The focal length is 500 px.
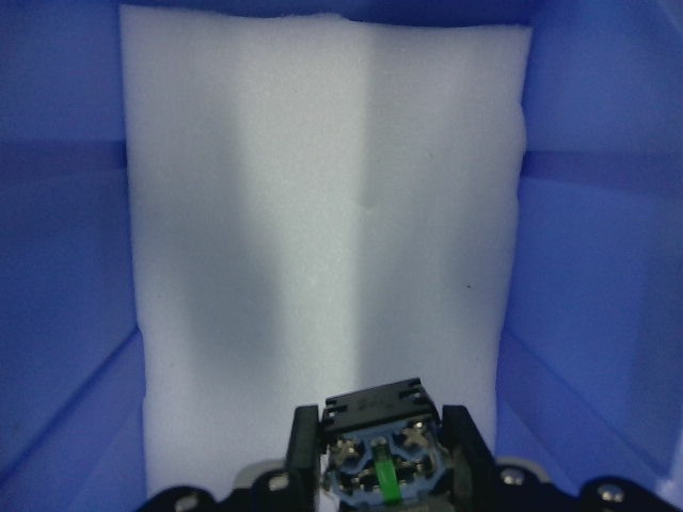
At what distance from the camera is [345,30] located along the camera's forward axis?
0.207 meters

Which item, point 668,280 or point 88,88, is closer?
point 668,280

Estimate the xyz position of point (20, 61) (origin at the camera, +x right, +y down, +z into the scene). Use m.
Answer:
(-0.087, -0.052, 0.132)

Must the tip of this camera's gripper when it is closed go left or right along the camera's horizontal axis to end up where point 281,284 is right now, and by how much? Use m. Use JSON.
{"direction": "left", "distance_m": 0.040}

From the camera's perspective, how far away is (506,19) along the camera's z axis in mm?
208

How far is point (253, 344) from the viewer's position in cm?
23.1

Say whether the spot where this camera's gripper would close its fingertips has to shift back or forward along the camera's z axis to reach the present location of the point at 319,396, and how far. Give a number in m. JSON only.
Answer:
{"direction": "forward", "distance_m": 0.078}

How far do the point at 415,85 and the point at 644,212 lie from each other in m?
0.105

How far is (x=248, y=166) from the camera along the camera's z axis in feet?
0.706

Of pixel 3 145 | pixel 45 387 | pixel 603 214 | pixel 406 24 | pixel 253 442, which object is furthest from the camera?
pixel 253 442

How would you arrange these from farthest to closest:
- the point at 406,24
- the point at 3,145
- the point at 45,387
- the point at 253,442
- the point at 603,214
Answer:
the point at 253,442
the point at 406,24
the point at 603,214
the point at 45,387
the point at 3,145

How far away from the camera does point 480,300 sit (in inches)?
9.23

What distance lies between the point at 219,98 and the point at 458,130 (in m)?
0.104

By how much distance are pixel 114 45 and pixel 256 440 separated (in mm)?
185

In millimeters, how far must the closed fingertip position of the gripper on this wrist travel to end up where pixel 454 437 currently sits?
31

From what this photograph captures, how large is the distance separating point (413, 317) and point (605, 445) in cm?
9.3

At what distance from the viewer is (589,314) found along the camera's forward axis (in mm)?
178

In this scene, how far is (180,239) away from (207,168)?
3.4 cm

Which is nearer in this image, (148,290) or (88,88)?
(88,88)

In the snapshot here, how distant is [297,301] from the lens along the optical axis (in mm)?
228

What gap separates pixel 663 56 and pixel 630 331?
0.084m

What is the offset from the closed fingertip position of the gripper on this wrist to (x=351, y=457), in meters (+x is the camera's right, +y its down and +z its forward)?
(-0.010, -0.002, -0.023)

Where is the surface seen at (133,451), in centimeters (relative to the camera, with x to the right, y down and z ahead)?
(-9.4, 8.8, 22.2)

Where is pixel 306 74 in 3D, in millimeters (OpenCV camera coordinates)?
(-16, -77, 209)

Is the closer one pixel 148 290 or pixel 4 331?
pixel 4 331

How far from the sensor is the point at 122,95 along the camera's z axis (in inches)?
7.98

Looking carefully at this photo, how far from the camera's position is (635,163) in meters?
0.156
